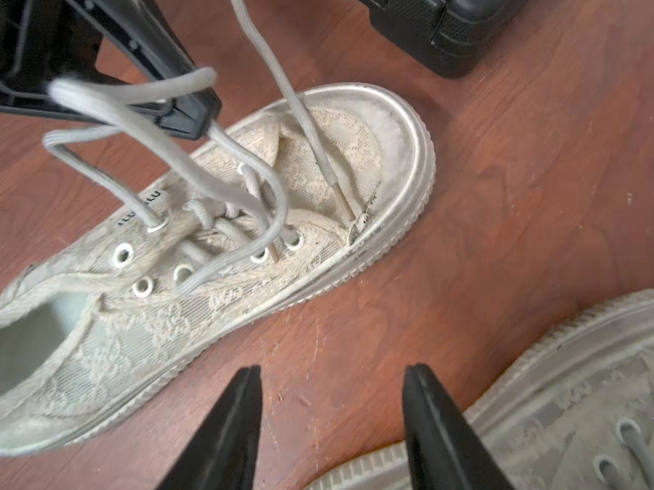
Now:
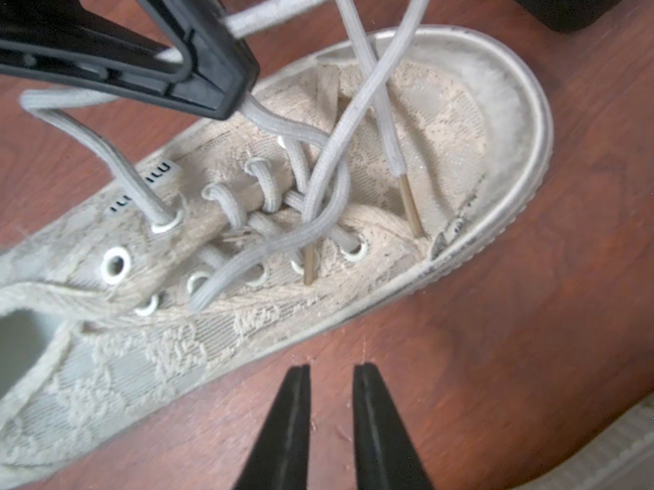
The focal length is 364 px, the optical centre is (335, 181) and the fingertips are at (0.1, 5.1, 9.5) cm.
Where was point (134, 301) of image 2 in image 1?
[135, 276]
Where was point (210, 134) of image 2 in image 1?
[189, 167]
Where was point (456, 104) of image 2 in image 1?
[359, 135]
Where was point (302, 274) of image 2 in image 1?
[258, 262]
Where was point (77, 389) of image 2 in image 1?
[96, 355]
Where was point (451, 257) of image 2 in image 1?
[364, 242]
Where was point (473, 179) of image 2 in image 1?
[373, 185]
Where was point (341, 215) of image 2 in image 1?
[283, 218]
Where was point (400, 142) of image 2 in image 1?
[329, 164]
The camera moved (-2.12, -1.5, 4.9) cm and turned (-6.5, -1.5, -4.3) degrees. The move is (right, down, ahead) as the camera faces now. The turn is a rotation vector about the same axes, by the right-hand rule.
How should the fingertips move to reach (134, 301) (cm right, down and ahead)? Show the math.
In image 1: (135, 276)
Lens distortion: small
With the camera's turn undone = (135, 276) rotated by (6.5, 1.5, 4.3) degrees = (146, 218)
Parallax in y = 218 - 301 = -83 px
Pixels from centre = 218 - 181 = 37 px
Depth = (focal length * move down - pixels from centre * move ahead) / parallax = (364 * (-1.5) - 37 * 4.9) / (-83) = (-546 - 181.3) / (-83) = -727.3 / (-83) = 8.8 cm
Right of the camera: about -4.8 cm
Down from the camera: about 2.7 cm
From the fingertips = (right, down, depth) - fingertips = (-4.8, 2.7, 8.8) - (0.1, 5.1, 9.5) = (-4.9, -2.4, -0.7) cm
Is that point where the fingertips would close? no
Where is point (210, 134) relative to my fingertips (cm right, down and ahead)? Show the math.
In image 1: (189, 167)
Lens distortion: small, but non-square pixels can throw off triangulation
Depth by eye: about 12.5 cm
Right of the camera = (x - centre x) * depth / focal length = (210 - 335) * 12.5 / 364 = -4.3 cm
Down from the camera = (y - centre y) * depth / focal length = (134 - 181) * 12.5 / 364 = -1.6 cm
From the fingertips = (right, down, depth) - fingertips = (-4.3, -1.6, 12.5) - (0.1, 5.1, 9.5) = (-4.4, -6.7, 3.0) cm
Is that point where the fingertips would close? no
